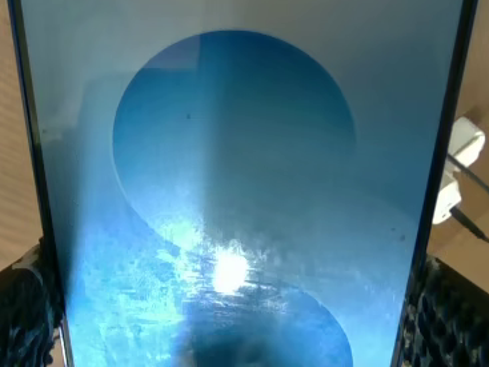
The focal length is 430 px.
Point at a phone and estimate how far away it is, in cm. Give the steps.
Position in the image: (241, 15)
Opposite edges: (28, 126), (449, 126)
Apparent size = 449 - 28 = 421 px
True size ~ 7.7 cm
Depth = focal length * true size / apparent size = 430 * 7.7 / 421 = 7.9 cm
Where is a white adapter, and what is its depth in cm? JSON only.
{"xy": [467, 142], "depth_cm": 43.7}
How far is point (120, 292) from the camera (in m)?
0.091
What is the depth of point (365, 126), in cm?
7.8
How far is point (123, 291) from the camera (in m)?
0.090
